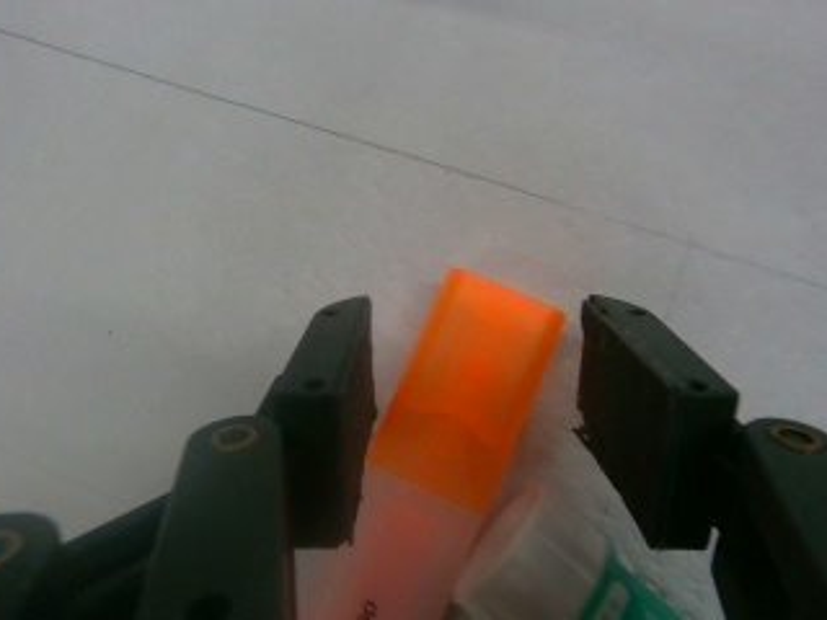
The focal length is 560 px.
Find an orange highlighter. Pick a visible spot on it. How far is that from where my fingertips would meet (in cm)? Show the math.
Where the fingertips would meet: pixel (472, 342), depth ≈ 11.2 cm
Orange highlighter: pixel (450, 432), depth ≈ 10.0 cm
Forward = object depth − fingertip depth = 10.0 − 11.2 = -1.2 cm
Right of the fingertips ≈ -0.5 cm
Down from the fingertips ≈ 1.5 cm
Straight-line distance = √(forward² + right² + down²) = √((-1.2)² + (-0.5)² + 1.5²) = 2.0 cm
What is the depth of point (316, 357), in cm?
7.6
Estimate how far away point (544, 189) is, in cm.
11.9
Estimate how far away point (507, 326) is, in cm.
10.1
